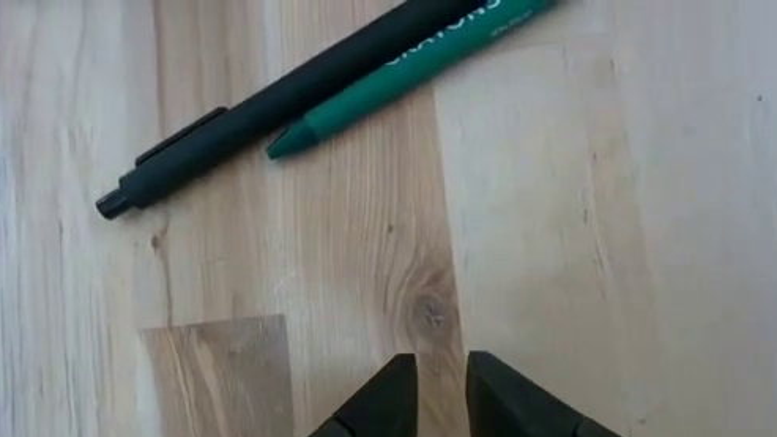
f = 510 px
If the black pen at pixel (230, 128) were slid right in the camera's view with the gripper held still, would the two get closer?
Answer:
Yes
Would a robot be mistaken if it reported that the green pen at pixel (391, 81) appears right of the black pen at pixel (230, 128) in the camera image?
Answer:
No
